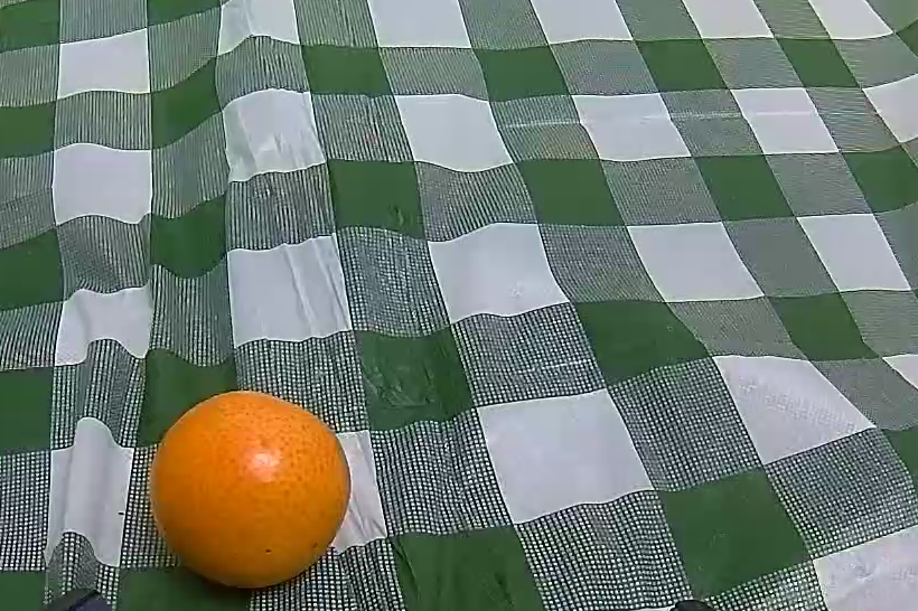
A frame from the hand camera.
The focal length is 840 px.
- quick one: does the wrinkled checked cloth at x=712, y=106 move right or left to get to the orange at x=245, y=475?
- Left.
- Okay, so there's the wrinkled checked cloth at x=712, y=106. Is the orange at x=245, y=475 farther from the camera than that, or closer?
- Closer.
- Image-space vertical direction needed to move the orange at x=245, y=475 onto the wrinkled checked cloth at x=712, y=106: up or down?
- Up.
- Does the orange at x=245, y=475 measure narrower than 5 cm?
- Yes.
